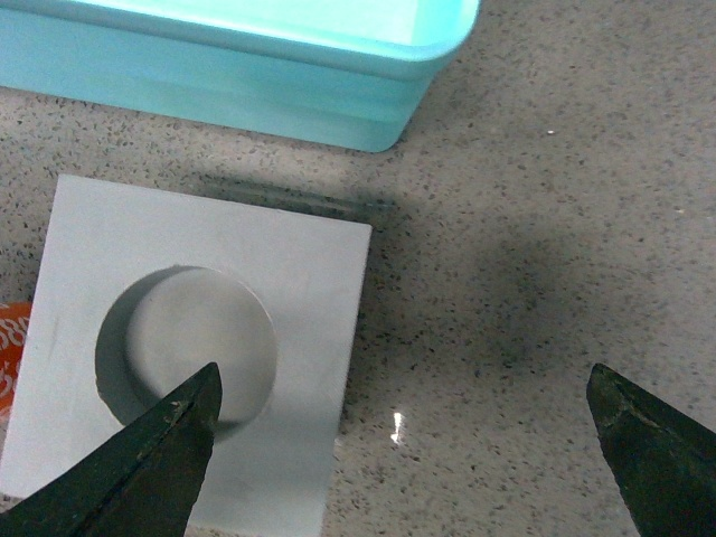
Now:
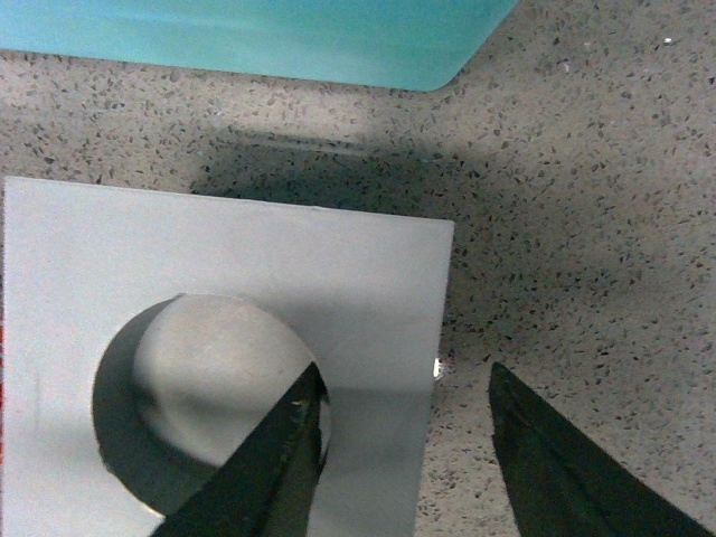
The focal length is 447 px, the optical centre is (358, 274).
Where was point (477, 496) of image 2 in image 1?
[402, 491]
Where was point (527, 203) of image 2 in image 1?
[448, 242]
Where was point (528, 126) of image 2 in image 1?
[449, 184]
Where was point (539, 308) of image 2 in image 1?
[456, 326]
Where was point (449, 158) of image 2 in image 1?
[389, 204]
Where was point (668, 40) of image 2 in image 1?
[550, 132]
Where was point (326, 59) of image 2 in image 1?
[296, 120]
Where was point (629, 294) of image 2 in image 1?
[526, 319]
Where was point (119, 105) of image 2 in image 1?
[128, 143]
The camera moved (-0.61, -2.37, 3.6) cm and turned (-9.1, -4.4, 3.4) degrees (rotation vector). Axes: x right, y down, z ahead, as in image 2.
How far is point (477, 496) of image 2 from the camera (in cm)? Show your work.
Match in image 1: (402, 491)
Lens distortion: small
Without the rotation = (402, 491) rotated by (9.1, 4.4, -3.4) degrees = (443, 407)
Disparity in y = 407 - 496 = -89 px
Pixels from centre = 407 - 274 = 133 px
Depth = (focal length * move down - pixels from centre * move ahead) / disparity = (447 * (-2.37) - 133 * 3.6) / (-89) = (-1059.39 - 478.8) / (-89) = -1538.19 / (-89) = 17.3 cm
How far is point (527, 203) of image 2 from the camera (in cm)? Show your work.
Match in image 1: (448, 242)
Lens distortion: small
Without the rotation = (448, 242) rotated by (9.1, 4.4, -3.4) degrees = (483, 161)
Disparity in x = 483 - 527 = -44 px
Pixels from centre = 483 - 358 = 125 px
Depth = (focal length * move right - pixels from centre * move ahead) / disparity = (447 * (-0.61) - 125 * 3.6) / (-44) = (-272.67 - 450) / (-44) = -722.67 / (-44) = 16.4 cm
